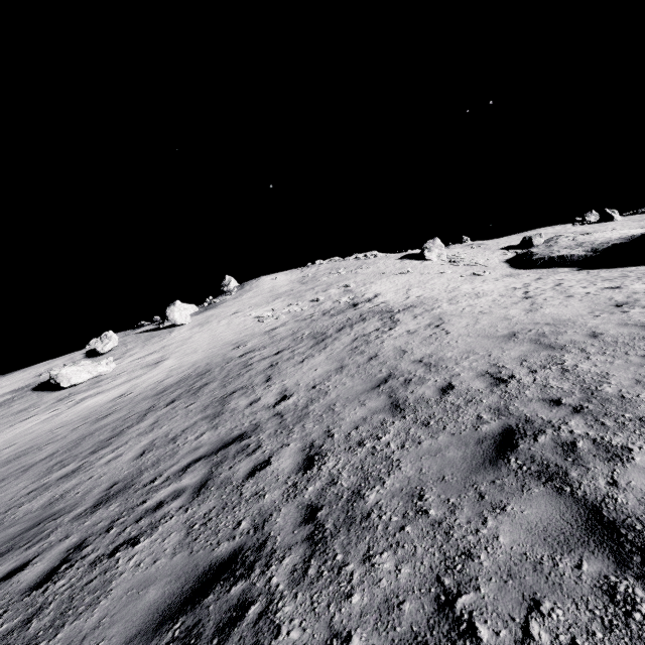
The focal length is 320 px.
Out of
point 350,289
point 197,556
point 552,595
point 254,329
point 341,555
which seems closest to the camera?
point 552,595

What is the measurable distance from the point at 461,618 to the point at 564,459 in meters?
2.33

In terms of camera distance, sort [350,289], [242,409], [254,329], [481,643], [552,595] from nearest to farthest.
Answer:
[481,643], [552,595], [242,409], [254,329], [350,289]

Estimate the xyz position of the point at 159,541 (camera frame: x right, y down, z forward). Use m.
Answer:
(-2.41, 3.24, 4.77)

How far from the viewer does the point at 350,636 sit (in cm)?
256

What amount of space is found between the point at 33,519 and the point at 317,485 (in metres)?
6.94

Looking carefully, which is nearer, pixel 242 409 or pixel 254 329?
pixel 242 409

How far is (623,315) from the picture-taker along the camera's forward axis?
28.9 ft

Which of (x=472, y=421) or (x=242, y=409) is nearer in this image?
(x=472, y=421)

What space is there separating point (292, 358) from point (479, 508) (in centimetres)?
1082

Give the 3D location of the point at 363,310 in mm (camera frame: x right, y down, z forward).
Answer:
(2761, -784, 21812)

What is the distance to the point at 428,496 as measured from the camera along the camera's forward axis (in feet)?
12.7

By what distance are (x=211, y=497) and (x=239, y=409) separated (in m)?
4.30

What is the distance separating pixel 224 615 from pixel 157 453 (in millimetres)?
6455

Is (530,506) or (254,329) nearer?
(530,506)

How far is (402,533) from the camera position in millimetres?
3436

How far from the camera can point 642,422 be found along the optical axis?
400 centimetres

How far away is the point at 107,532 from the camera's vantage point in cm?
546

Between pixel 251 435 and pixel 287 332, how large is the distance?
1365 centimetres

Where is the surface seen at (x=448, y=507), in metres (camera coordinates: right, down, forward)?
(1.41, 2.06, 3.60)

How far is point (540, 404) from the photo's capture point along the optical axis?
5.18 m

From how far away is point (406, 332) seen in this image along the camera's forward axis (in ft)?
42.5

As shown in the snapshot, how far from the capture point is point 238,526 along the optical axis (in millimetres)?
4539
